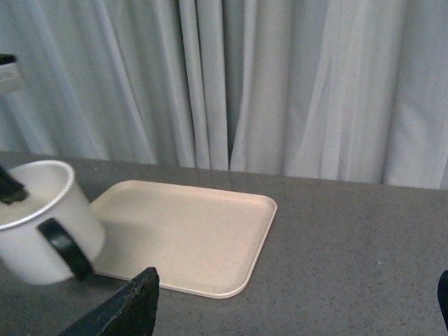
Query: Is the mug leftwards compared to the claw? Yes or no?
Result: yes
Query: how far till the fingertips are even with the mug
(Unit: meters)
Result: 0.175 metres ahead.
